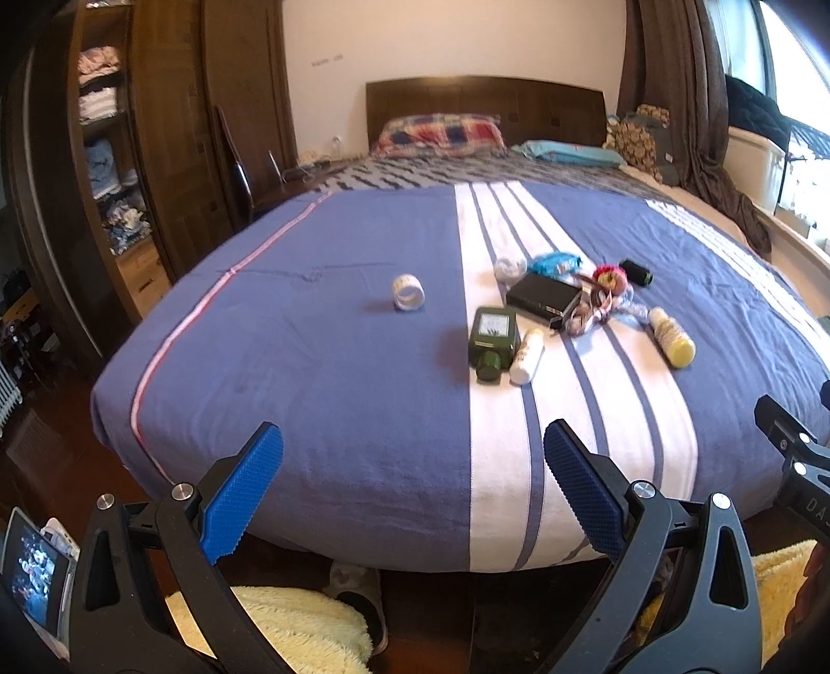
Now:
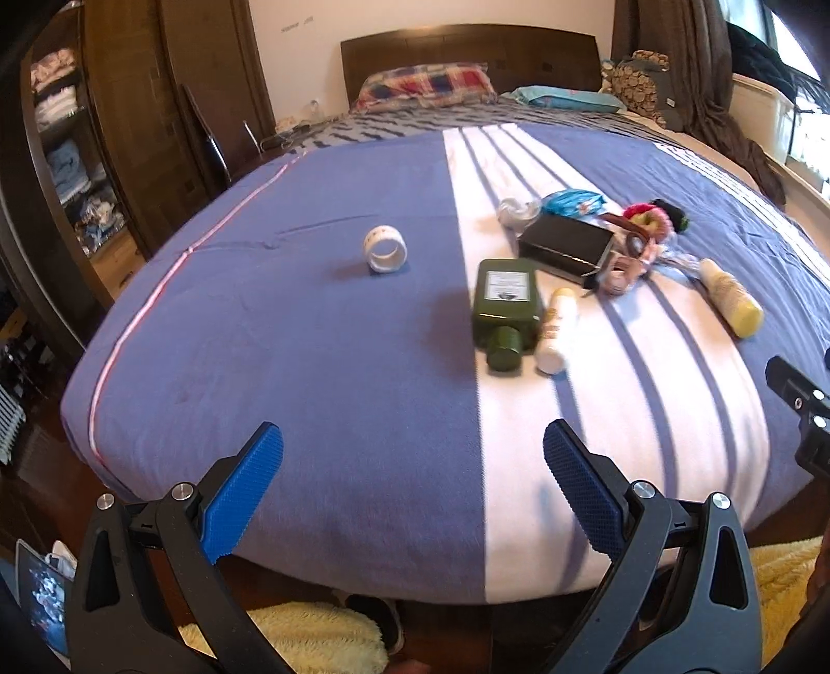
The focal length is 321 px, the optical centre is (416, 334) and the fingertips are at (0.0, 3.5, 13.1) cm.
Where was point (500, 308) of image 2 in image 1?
[488, 340]
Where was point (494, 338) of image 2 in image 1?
[482, 359]
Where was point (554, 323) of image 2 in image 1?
[523, 350]
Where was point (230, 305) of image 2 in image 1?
[277, 322]
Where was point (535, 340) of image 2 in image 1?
[511, 362]
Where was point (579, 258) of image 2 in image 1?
[550, 307]
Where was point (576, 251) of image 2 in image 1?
[549, 302]
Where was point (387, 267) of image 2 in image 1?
[408, 306]
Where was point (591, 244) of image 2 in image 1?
[561, 298]
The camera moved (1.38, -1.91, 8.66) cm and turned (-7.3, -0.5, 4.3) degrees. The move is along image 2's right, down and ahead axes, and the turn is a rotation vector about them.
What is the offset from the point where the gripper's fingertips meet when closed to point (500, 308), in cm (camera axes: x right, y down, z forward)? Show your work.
In image 1: (488, 340)
Lens distortion: small
With the camera's turn undone = (488, 340) rotated by (7.3, 0.5, -4.3) degrees = (490, 293)
Parallax in y = 293 - 308 = -15 px
Pixels from centre = 293 - 334 = -41 px
Depth = (focal length * move down - pixels from centre * move ahead) / parallax = (321 * (-1.91) - (-41) * 8.66) / (-15) = (-613.11 - (-355.06)) / (-15) = -258.05 / (-15) = 17.2 cm
Right of the camera = (x - centre x) * depth / focal length = (500 - 416) * 17.2 / 321 = 4.5 cm
Down from the camera = (y - centre y) * depth / focal length = (308 - 334) * 17.2 / 321 = -1.4 cm
Offset = (right, down, depth) - fingertips = (4.5, -1.4, 17.2) - (0.0, 3.5, 13.1) = (4.5, -4.9, 4.1) cm
Between the fingers? no
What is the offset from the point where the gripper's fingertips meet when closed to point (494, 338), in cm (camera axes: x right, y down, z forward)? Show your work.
In image 1: (482, 359)
Lens distortion: small
With the camera's turn undone = (482, 359) rotated by (7.3, 0.5, -4.3) degrees = (485, 313)
Parallax in y = 313 - 338 = -25 px
Pixels from centre = 313 - 334 = -21 px
Depth = (focal length * move down - pixels from centre * move ahead) / parallax = (321 * (-1.91) - (-21) * 8.66) / (-25) = (-613.11 - (-181.86)) / (-25) = -431.25 / (-25) = 17.2 cm
Right of the camera = (x - centre x) * depth / focal length = (494 - 416) * 17.2 / 321 = 4.2 cm
Down from the camera = (y - centre y) * depth / focal length = (338 - 334) * 17.2 / 321 = 0.2 cm
Offset = (right, down, depth) - fingertips = (4.2, 0.2, 17.2) - (0.0, 3.5, 13.1) = (4.2, -3.3, 4.1) cm
Between the fingers? no
